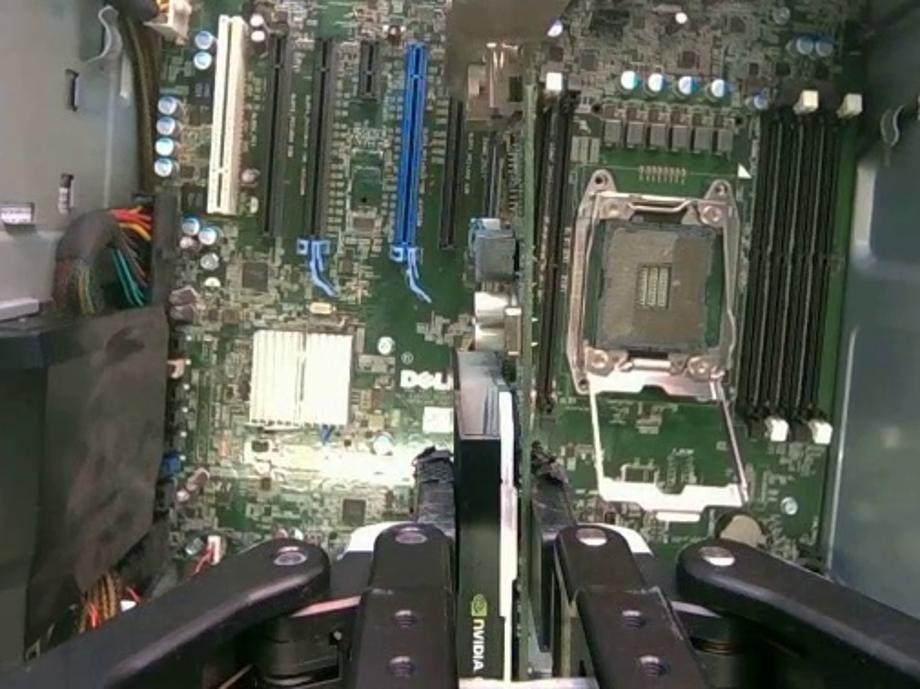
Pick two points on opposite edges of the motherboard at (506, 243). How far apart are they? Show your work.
Real size: about 30.2 cm
Edges: (183, 244), (844, 242)
Size in pixels = sqrt((844 - 183)^2 + (244 - 242)^2) = 661 px
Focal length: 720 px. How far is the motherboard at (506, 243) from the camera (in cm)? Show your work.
Depth = focal length * real size / size in pixels = 720 * 30.2 / 661 = 32.9 cm
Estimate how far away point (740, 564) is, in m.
0.10
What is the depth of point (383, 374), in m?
0.33
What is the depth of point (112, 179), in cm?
30.1
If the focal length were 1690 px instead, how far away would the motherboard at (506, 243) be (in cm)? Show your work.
Depth = focal length * real size / size in pixels = 1690 * 30.2 / 661 = 77.2 cm
